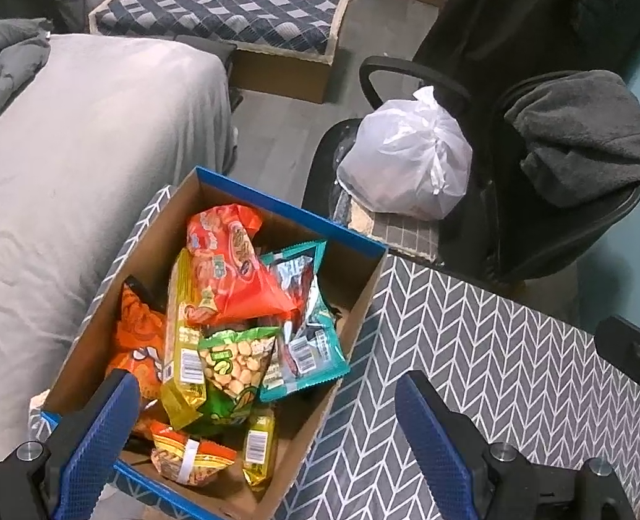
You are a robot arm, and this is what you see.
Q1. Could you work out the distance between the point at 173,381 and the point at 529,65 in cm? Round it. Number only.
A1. 105

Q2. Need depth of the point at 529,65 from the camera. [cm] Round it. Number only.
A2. 80

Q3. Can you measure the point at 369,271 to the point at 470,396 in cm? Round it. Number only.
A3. 21

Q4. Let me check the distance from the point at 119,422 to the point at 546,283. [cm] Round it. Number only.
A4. 124

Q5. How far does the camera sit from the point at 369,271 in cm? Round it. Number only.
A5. 41

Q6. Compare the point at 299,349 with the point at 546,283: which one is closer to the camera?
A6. point at 299,349

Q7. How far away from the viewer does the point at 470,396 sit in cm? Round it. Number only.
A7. 44

